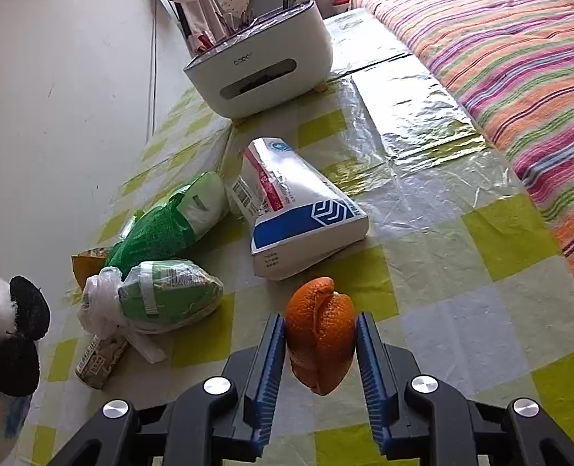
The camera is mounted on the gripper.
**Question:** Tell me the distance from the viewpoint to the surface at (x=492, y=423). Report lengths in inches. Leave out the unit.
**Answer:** 2.4

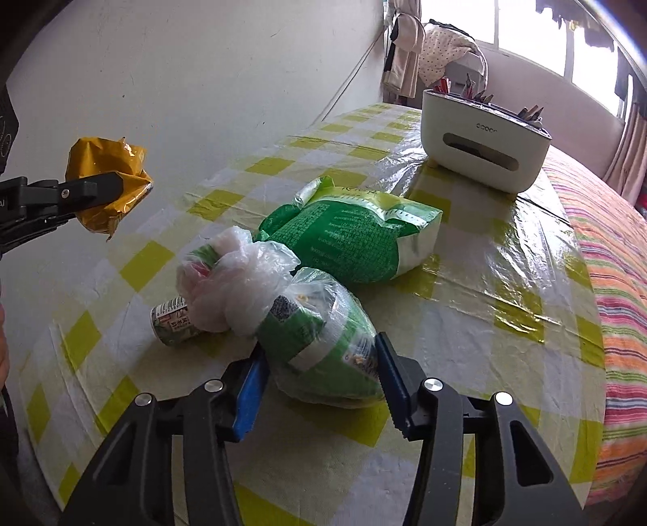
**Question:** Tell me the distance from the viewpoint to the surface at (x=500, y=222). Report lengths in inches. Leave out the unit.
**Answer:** 9.6

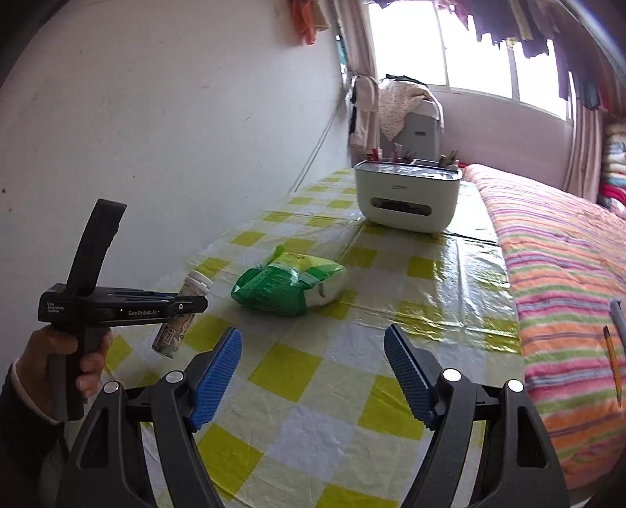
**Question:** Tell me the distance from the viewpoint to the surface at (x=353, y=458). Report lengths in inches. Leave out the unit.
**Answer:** 5.5

